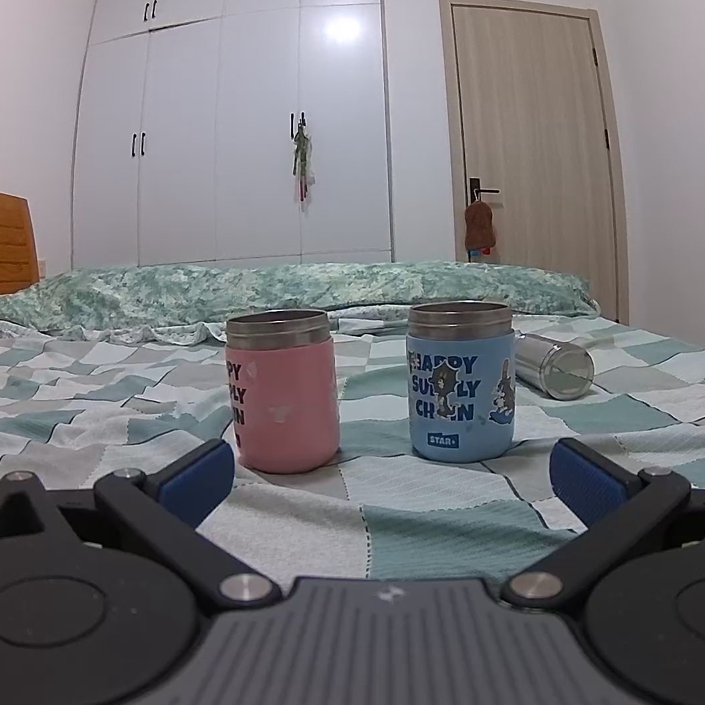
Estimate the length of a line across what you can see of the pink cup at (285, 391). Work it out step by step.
True size ≈ 8.0 cm
Opposite edges: (230, 396), (336, 387)
Apparent size = sqrt((336 - 230)^2 + (396 - 387)^2) = 106 px
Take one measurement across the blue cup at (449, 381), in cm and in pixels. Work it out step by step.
True size ≈ 7.8 cm
Opposite edges: (408, 383), (513, 380)
Apparent size = sqrt((513 - 408)^2 + (383 - 380)^2) = 105 px
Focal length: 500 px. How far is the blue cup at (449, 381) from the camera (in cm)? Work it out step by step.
Distance = focal length * true size / apparent size = 500 * 7.8 / 105 = 37.1 cm
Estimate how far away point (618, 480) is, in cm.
10.6
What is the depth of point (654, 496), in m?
0.083
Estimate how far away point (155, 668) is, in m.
0.041
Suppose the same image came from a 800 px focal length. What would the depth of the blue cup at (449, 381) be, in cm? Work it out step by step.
Distance = focal length * true size / apparent size = 800 * 7.8 / 105 = 59.4 cm
